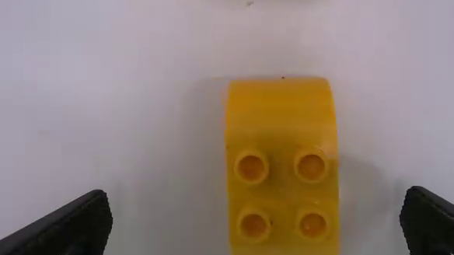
shift to point the gripper at the yellow studded plastic block near 281,134 (centimeters):
1 right, 3 up
